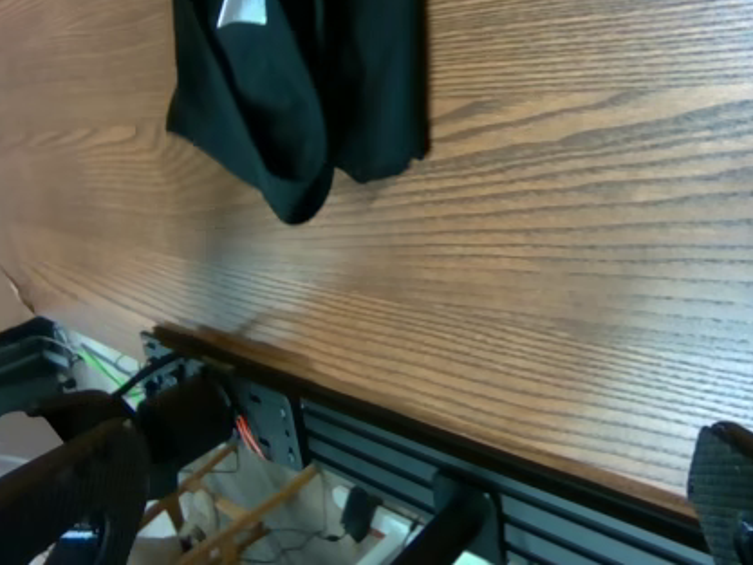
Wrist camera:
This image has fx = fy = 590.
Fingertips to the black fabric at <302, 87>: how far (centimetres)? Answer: 26.2cm
